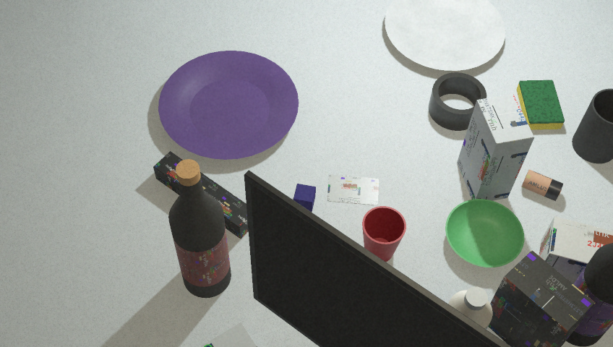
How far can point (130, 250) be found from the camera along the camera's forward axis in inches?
49.66

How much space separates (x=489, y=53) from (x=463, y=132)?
0.191 metres

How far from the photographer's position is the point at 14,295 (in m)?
1.213

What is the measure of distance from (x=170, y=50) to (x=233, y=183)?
333mm

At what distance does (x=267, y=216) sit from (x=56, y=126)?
0.662m

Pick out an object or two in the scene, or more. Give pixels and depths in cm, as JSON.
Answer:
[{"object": "cube", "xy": [305, 196], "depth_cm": 128.8}, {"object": "bowl", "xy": [484, 233], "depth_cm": 129.0}]

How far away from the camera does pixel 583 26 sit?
156.6 centimetres

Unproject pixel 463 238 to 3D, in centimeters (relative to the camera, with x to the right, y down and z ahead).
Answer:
(25.6, 10.7, 128.2)

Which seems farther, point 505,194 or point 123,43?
point 123,43

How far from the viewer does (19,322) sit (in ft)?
3.900

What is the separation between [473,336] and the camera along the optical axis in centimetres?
76.7

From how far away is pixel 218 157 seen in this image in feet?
4.392

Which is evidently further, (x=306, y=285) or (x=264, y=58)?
(x=264, y=58)

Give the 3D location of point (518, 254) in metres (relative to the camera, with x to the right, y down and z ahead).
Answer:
(0.337, 0.129, 1.244)

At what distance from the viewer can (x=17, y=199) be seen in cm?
131.1

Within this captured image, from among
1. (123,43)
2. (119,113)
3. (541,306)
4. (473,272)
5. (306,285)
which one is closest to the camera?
(306,285)

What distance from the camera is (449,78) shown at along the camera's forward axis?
142.0cm

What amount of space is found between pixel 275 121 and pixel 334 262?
0.584 metres
